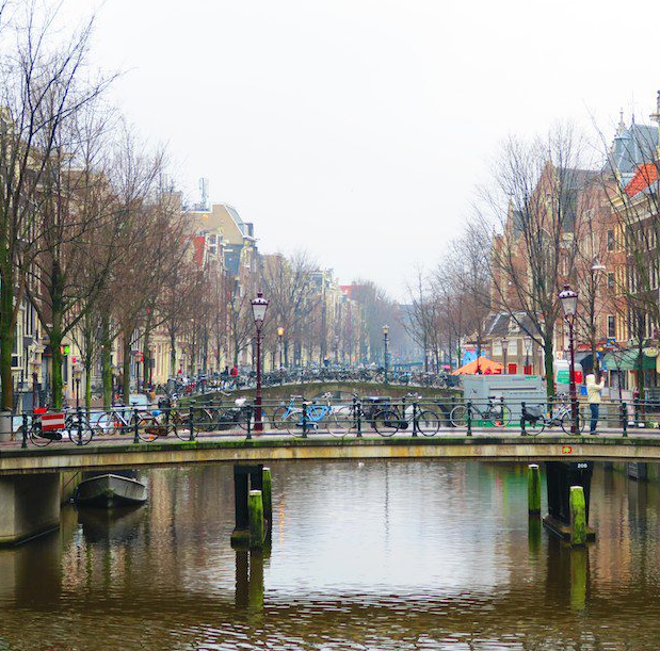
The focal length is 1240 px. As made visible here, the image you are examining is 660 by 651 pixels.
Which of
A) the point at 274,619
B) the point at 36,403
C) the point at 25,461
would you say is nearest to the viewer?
the point at 274,619

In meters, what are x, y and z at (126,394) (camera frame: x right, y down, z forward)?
(-10.42, 3.55, 63.26)

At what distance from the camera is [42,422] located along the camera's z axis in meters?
37.8

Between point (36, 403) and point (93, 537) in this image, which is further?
point (36, 403)

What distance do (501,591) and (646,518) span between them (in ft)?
45.9

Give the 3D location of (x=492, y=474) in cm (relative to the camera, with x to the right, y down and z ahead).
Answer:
(822, 757, 6267)

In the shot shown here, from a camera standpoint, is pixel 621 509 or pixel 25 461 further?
pixel 621 509

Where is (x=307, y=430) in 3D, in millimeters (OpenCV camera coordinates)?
(-692, 3265, 38235)

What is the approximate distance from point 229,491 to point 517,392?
14.0 metres

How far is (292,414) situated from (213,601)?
1400cm

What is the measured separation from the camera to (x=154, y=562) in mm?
37042

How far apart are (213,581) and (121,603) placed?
3328 millimetres

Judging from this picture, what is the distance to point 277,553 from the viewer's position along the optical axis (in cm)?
3832

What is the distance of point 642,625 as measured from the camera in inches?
1141

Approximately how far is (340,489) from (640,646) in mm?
29535

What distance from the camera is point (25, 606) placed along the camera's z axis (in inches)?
1214

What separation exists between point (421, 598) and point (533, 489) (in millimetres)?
14651

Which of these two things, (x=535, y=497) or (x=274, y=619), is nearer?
(x=274, y=619)

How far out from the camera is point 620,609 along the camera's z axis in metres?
30.6

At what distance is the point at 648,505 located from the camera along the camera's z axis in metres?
48.5

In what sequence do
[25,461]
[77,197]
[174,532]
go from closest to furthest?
[25,461]
[174,532]
[77,197]

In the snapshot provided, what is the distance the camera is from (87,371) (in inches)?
2196

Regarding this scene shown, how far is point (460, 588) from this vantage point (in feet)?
109
